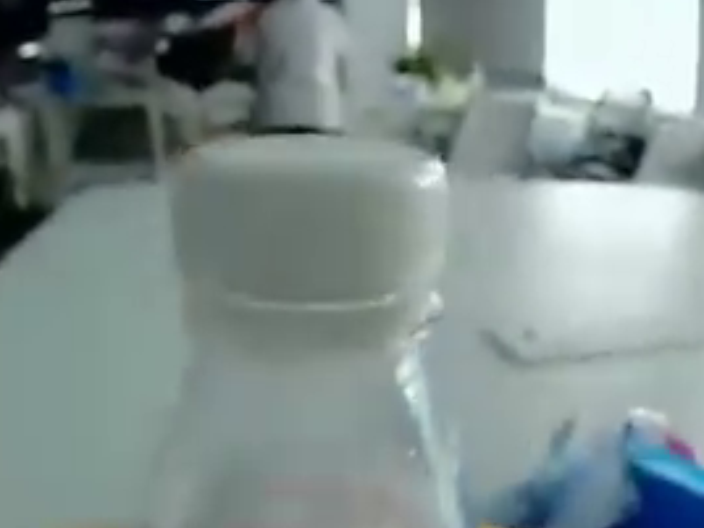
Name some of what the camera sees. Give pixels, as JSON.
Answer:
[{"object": "clear plastic bottle", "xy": [298, 471]}]

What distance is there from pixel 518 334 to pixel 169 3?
2.86 metres

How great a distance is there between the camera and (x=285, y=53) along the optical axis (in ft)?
7.87

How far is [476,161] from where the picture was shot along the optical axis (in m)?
1.57

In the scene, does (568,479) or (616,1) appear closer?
(568,479)

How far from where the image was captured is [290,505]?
6.8 cm

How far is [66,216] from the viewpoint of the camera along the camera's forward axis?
67.3 centimetres

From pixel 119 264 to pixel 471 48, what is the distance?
5353mm

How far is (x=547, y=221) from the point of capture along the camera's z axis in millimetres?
725

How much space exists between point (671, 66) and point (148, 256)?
134.61 inches

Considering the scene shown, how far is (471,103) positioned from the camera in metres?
1.46

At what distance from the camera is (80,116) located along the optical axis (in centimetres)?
188.4

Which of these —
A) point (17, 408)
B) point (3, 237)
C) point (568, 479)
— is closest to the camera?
point (568, 479)

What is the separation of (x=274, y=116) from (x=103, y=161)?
0.84 metres

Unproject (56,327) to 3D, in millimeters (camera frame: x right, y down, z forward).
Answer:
(-226, 47, 387)

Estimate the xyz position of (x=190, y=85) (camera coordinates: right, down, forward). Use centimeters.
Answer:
(-57.7, -66.3, 192.1)

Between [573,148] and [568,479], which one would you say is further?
[573,148]

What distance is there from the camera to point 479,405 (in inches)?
12.72
